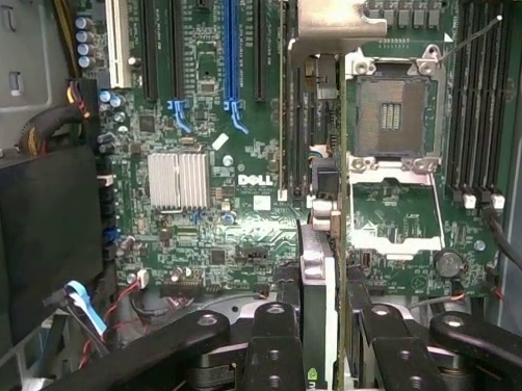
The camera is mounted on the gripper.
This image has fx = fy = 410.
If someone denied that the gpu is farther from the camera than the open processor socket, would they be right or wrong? Right.
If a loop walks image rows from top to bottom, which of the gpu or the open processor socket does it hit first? The open processor socket.
